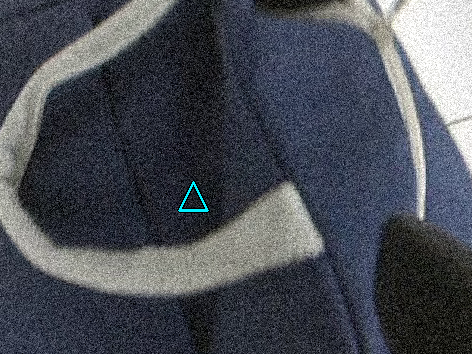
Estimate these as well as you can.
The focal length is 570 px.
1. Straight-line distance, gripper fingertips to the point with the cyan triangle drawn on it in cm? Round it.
The point with the cyan triangle drawn on it sits 9 cm from the gripper's fingertips.
